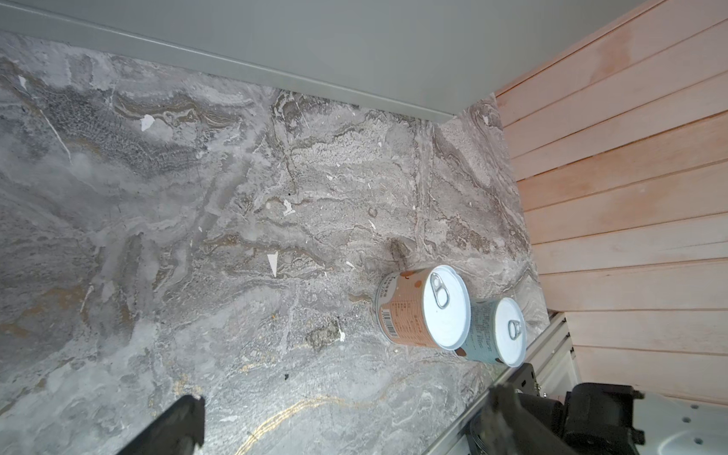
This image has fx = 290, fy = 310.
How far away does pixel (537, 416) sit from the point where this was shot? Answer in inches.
14.4 inches
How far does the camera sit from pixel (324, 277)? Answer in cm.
26.8 centimeters
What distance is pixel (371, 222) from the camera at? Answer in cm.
32.3 centimeters
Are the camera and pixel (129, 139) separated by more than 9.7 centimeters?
yes
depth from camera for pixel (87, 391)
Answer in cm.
14.7 centimeters
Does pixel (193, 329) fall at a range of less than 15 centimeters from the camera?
no
